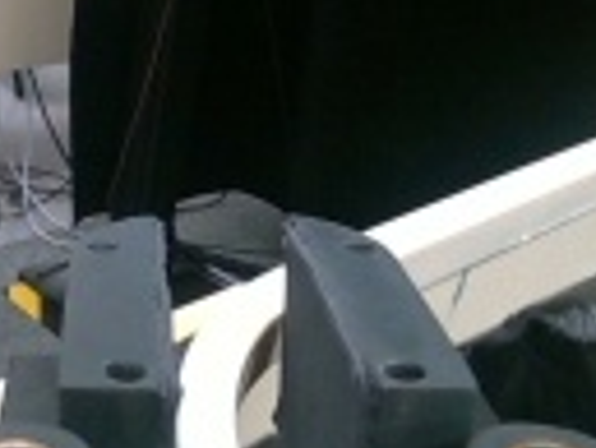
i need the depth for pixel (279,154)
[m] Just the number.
1.792
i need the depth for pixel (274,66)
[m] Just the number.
1.710
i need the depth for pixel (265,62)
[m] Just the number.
1.705
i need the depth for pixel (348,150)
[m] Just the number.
1.677
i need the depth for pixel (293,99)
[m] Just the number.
1.728
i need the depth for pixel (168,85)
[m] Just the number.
1.621
